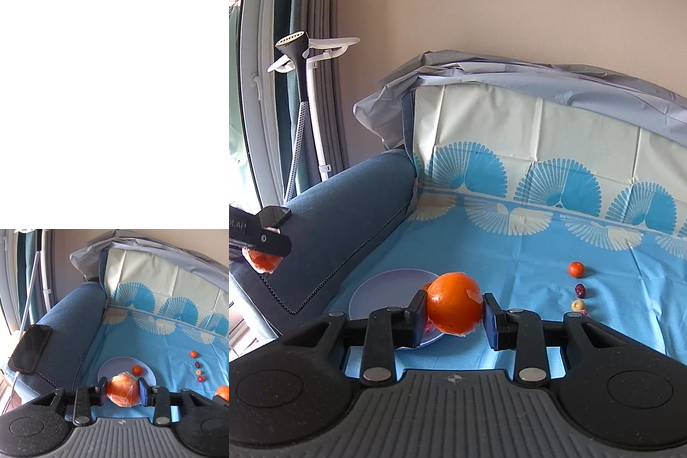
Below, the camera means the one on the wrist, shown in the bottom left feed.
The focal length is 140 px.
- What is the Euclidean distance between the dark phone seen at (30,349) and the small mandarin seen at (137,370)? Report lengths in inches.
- 13.5 inches.
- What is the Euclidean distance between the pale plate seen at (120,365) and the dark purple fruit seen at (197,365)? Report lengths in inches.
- 13.8 inches.
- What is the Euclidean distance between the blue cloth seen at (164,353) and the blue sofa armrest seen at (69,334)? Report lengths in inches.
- 16.1 inches.
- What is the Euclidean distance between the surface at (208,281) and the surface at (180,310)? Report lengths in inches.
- 10.6 inches.
